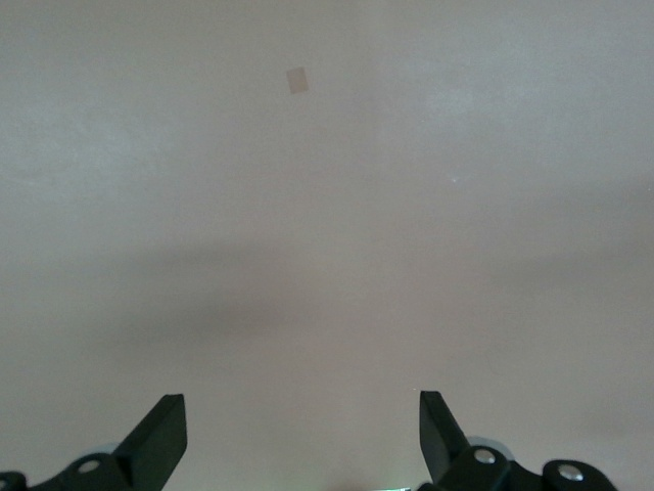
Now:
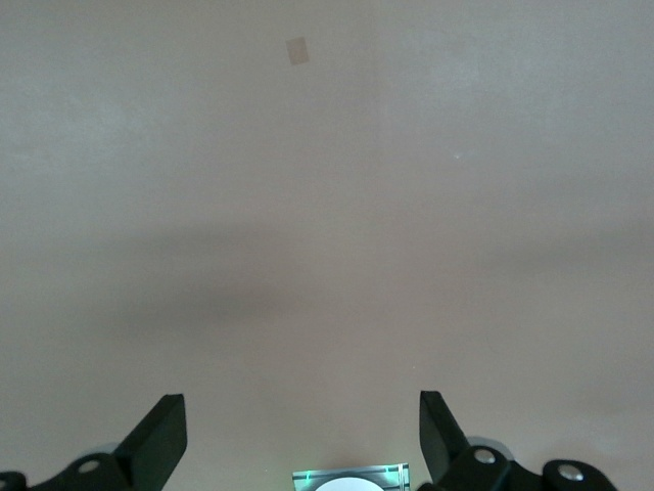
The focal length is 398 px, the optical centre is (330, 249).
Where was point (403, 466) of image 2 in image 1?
[405, 490]
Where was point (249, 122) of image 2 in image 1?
[251, 148]
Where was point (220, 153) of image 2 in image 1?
[222, 179]
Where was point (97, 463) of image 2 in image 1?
on the gripper
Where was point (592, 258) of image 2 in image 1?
[590, 278]
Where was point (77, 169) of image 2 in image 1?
[82, 194]
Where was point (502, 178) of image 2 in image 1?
[498, 200]
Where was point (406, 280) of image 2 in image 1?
[405, 302]
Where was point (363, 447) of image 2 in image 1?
[365, 471]
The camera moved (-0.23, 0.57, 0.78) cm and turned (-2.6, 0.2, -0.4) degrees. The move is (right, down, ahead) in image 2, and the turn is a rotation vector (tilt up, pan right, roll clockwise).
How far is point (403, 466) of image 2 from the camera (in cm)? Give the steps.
Same point in image 1: (405, 490)
Lens distortion: small
With the camera's turn undone = (405, 490) rotated by (2.6, -0.2, 0.4) degrees = (400, 466)
Disparity in x = 400 - 403 = -3 px, too small to triangulate
Estimated depth ≈ 66.1 cm
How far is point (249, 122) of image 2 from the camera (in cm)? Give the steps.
Same point in image 1: (251, 148)
Lens distortion: small
With the camera's turn undone = (251, 148) rotated by (2.6, -0.2, 0.4) degrees = (249, 128)
Disparity in y = 128 - 122 = 6 px, too small to triangulate
Estimated depth ≈ 51.7 cm
